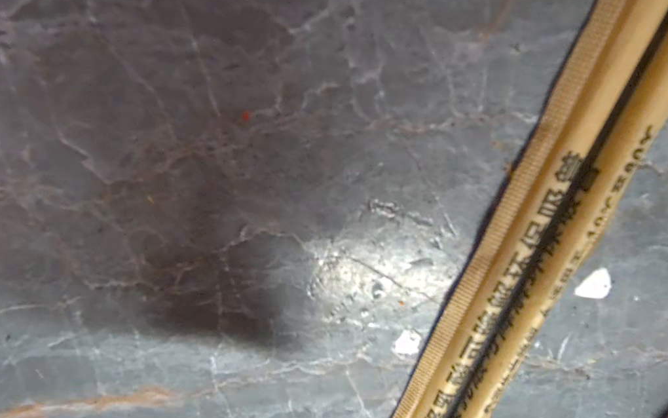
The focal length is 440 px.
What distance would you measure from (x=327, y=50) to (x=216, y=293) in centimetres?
5.7

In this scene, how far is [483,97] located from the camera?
94 mm

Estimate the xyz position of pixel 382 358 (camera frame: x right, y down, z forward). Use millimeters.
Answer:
(12, 36, 117)

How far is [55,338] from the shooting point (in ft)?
0.332

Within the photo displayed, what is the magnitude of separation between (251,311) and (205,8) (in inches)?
2.50

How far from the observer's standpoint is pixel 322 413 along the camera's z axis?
4.76 inches

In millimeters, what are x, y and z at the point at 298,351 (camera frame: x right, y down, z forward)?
(-9, 34, 112)

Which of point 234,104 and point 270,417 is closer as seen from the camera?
point 234,104

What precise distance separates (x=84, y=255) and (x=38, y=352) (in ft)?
0.096

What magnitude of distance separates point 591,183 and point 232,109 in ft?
0.263

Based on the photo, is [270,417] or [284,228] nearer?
[284,228]

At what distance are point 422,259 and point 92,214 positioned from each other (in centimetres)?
7.5

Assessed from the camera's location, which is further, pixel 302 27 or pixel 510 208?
pixel 510 208

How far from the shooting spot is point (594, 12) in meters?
0.090

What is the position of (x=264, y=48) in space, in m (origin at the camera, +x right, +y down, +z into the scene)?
(-0.014, -0.029, 0.084)

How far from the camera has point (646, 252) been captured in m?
0.115

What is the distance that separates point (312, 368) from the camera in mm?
115

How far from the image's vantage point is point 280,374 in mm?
114

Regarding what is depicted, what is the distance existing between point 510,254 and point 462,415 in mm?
47

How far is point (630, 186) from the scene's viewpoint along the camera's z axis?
0.107 m

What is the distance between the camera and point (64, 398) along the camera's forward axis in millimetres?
108
